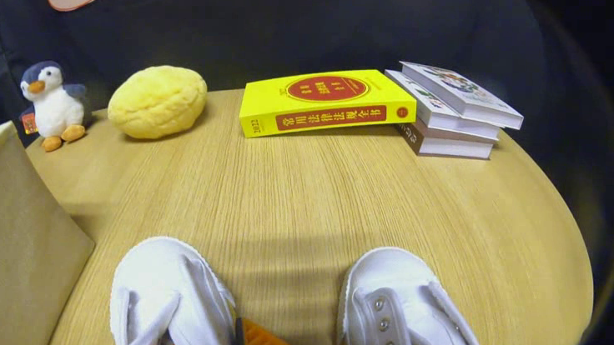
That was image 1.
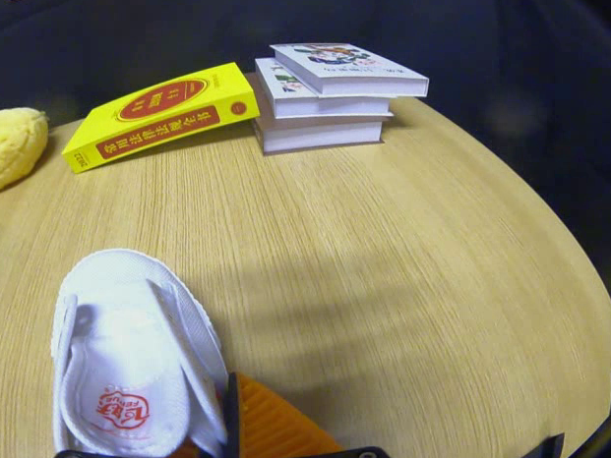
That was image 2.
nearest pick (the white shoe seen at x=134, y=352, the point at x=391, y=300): The white shoe seen at x=134, y=352
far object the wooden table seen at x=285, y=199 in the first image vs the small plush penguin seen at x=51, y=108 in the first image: The small plush penguin
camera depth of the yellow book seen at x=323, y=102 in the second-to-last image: 39.2 centimeters
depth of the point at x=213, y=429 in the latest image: 9.1 centimeters
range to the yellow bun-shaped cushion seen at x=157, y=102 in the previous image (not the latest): 34.4 centimeters
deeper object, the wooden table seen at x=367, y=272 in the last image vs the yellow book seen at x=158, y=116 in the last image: The yellow book
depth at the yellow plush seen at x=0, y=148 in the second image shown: 27.7 centimeters
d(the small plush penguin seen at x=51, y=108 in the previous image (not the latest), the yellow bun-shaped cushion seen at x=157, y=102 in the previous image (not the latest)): 27.7 centimeters
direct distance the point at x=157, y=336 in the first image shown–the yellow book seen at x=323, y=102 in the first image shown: 37.7 centimeters
